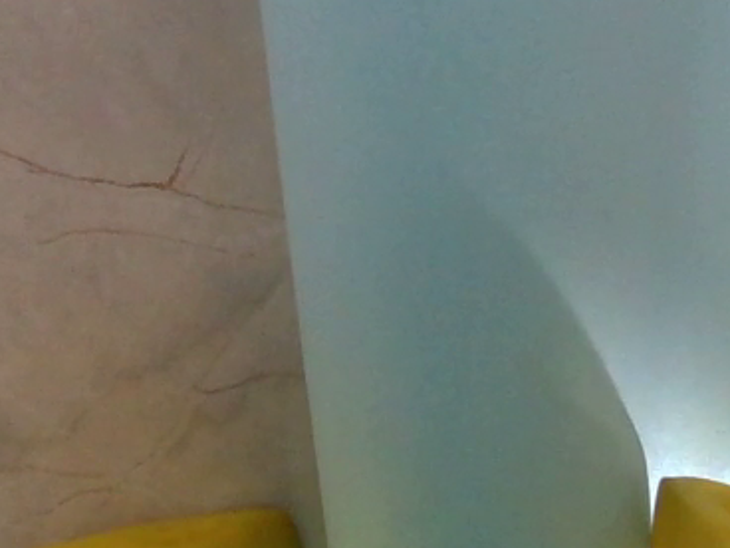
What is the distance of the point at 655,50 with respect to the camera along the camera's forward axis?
83 mm

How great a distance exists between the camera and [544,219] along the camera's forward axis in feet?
0.280

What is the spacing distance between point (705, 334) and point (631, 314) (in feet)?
0.039

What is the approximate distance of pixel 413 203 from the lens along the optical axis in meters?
0.082

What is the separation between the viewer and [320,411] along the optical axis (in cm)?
8.8

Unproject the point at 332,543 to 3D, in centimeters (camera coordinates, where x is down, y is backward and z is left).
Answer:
(3.1, -9.4, 0.4)

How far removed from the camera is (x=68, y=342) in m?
0.081

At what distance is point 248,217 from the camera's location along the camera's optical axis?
8.1cm

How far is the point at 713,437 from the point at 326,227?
0.196 ft

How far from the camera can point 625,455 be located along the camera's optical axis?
0.317ft

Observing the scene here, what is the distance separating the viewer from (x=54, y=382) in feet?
0.268

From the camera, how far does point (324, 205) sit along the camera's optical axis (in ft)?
0.264

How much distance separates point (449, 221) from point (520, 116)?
0.014 m

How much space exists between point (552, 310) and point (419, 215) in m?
0.020

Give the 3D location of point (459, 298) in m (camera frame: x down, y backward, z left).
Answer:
(0.003, -0.085, -0.010)

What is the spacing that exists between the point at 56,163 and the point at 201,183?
0.013 meters

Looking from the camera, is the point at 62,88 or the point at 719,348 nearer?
the point at 62,88

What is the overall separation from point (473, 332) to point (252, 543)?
0.107 ft

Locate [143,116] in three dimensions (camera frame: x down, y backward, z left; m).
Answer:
(-0.015, -0.076, 0.021)
